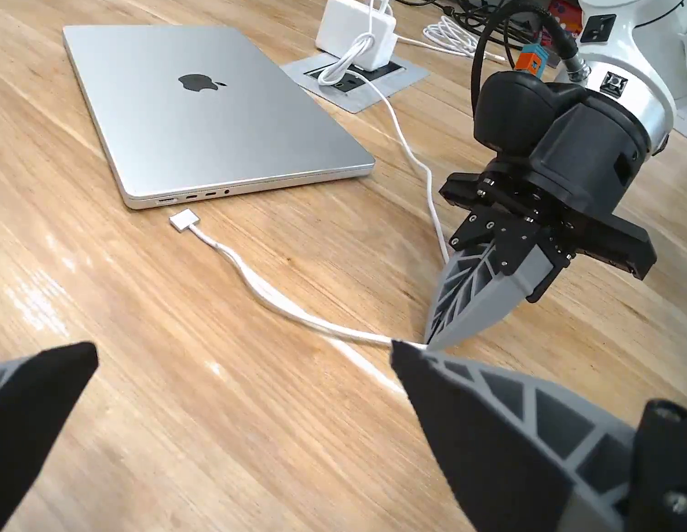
Tell me: the closed silver MacBook seen at (x=207, y=112) or the surface at (x=592, y=144), which is nearer the camera?
the surface at (x=592, y=144)
From the camera, how far is the surface at (x=477, y=322) (metres)?
about 0.272 m
The surface at (x=170, y=486) is less than 0.1 m from camera, true?
nope
hey which is further back, the surface at (x=297, y=131) or the surface at (x=246, y=471)
the surface at (x=297, y=131)
Where along the depth axis is the surface at (x=77, y=319), counting from the camera (metres)?
about 0.218 m
Depth to the surface at (x=414, y=505), please. Use metres.
about 0.221 m
distance the closed silver MacBook seen at (x=207, y=112) and the surface at (x=477, y=322)
Use metres.
about 0.274 m
